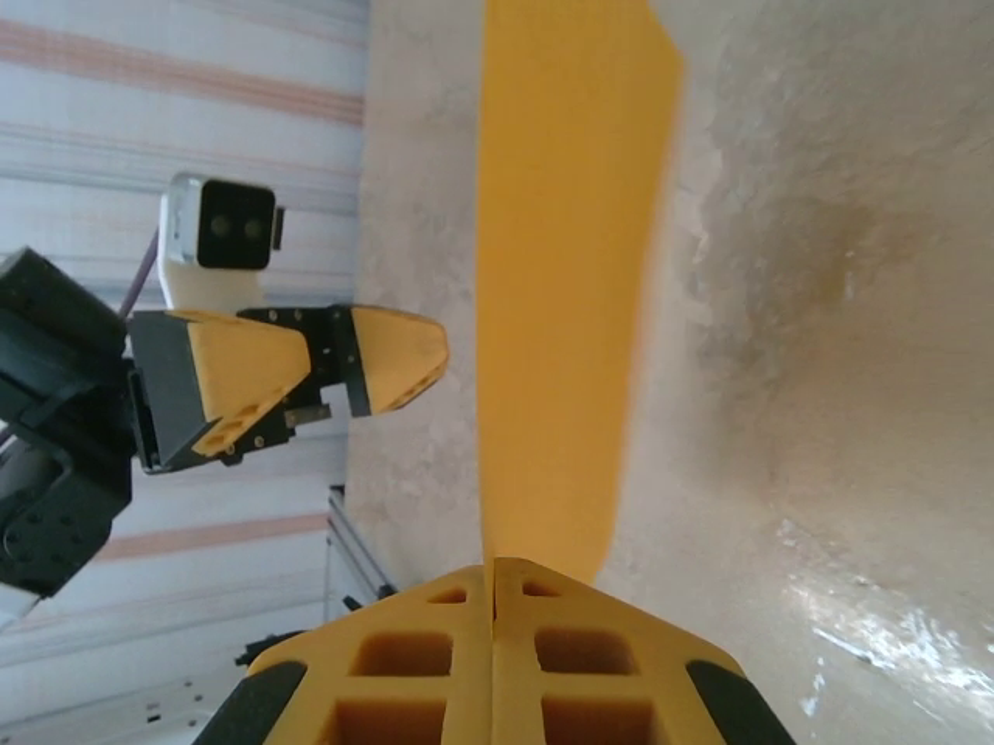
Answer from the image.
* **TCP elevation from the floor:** 0.175 metres
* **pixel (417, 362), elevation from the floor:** 0.098 metres
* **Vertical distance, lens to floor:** 0.222 metres
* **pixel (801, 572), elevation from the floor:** 0.000 metres
